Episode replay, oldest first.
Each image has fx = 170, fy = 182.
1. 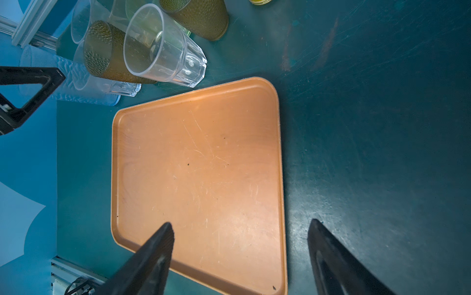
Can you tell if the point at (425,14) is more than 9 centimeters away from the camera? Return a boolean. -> True
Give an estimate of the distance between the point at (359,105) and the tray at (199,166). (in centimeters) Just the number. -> 22.3
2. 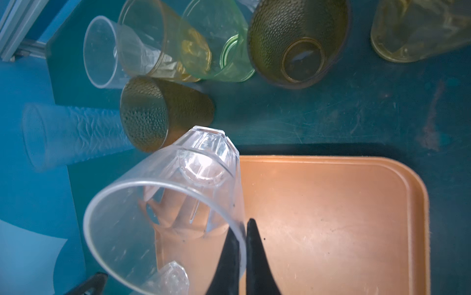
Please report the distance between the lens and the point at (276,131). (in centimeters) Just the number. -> 21.2
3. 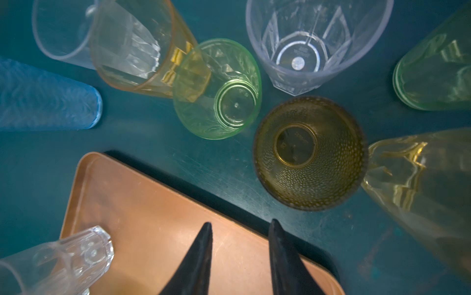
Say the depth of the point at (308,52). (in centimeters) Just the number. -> 17.5
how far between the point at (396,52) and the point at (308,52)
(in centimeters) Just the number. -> 8.4
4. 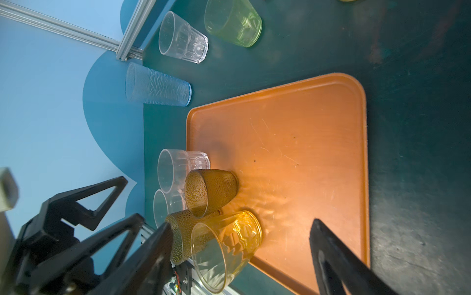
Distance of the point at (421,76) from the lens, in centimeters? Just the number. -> 15.7
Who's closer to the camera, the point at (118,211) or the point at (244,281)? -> point at (244,281)
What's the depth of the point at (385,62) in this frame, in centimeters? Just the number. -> 17.5
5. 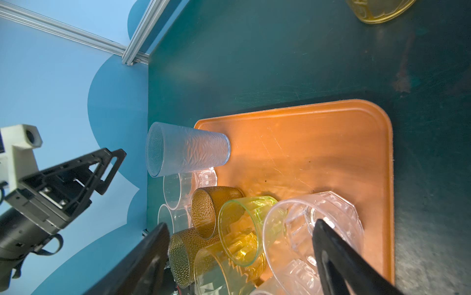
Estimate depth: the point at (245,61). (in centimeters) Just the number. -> 33.1
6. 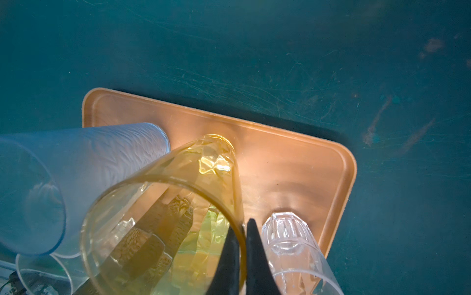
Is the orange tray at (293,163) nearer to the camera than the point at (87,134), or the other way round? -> point at (87,134)
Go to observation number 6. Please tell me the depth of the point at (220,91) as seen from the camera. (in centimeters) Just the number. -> 21.9
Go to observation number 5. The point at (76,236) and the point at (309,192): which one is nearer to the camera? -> point at (309,192)
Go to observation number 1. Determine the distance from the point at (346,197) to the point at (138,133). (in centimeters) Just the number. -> 37.2
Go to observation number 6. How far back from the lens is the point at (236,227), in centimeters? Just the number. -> 8.1
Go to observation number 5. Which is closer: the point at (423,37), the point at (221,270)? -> point at (423,37)
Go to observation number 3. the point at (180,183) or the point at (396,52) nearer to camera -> point at (396,52)
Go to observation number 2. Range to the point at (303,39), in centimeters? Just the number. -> 18.3
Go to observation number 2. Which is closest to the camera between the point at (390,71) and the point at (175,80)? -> point at (390,71)
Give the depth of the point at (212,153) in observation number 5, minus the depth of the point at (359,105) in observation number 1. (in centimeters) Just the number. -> 13.3
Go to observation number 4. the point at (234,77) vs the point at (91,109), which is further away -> point at (91,109)
